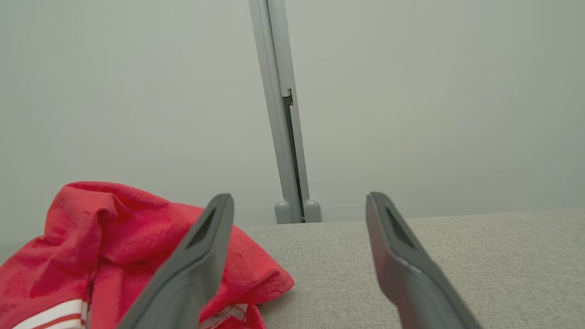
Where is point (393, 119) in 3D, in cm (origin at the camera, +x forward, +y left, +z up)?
(66.8, -20.5, 9.0)

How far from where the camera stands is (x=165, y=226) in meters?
0.21

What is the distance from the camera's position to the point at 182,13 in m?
0.65

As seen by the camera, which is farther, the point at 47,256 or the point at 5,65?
the point at 5,65

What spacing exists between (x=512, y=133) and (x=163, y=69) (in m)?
0.72

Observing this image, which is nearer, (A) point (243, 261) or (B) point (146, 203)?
(B) point (146, 203)

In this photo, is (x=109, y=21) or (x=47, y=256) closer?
(x=47, y=256)

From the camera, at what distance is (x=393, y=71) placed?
2.082 ft

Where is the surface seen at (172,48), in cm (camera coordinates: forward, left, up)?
(67.5, 24.5, 23.6)

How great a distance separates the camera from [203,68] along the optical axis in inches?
26.90

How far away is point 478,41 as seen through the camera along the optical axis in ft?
1.96

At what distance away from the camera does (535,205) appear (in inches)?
26.92

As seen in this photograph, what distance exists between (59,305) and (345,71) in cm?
58.4

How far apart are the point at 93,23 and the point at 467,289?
793mm

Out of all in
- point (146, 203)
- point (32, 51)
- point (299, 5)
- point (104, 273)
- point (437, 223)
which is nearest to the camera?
point (104, 273)

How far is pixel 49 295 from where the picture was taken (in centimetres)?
18.4

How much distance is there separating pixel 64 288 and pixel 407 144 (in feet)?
2.06

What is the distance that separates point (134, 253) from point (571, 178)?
2.668ft

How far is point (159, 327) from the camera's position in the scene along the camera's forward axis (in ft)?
0.20

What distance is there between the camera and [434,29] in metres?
0.60

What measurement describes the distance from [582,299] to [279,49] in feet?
1.91

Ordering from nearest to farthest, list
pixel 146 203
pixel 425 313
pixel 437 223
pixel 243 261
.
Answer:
pixel 425 313 < pixel 146 203 < pixel 243 261 < pixel 437 223

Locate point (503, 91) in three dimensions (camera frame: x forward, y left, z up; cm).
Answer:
(61.9, -40.0, 13.9)
